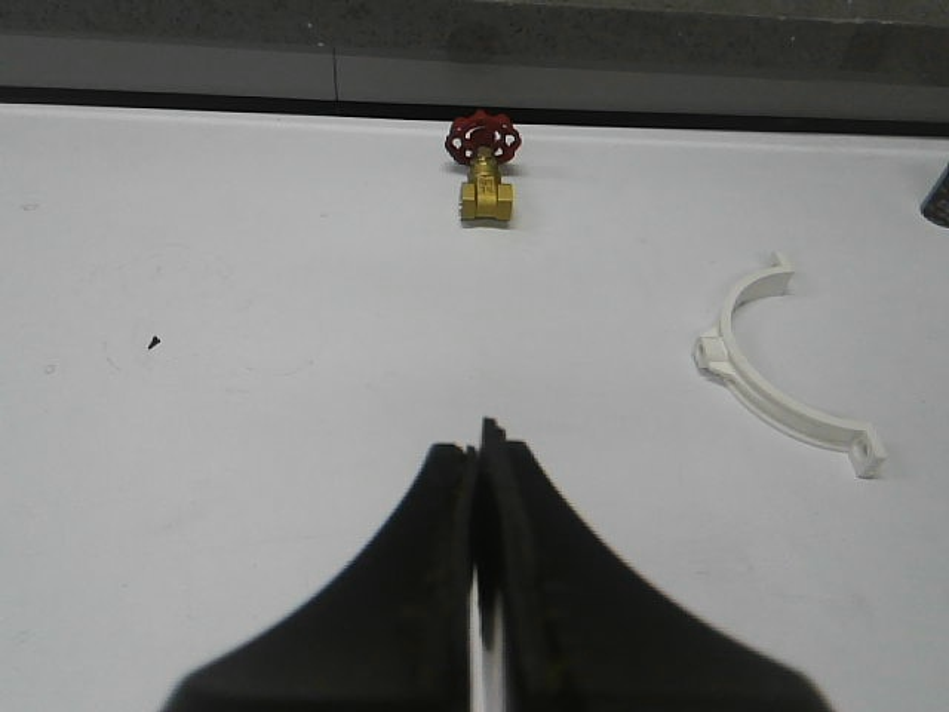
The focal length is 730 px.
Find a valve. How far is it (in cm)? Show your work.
Location: (482, 141)
Edge pixels: (480, 218), (484, 111)
Size in pixels = sqrt((484 - 480)^2 + (218 - 111)^2) = 107 px
True size ≈ 7.4 cm
Depth = focal length * true size / size in pixels = 730 * 7.4 / 107 = 50.5 cm
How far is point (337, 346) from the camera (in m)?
0.41
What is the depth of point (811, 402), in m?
0.40
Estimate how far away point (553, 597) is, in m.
0.07
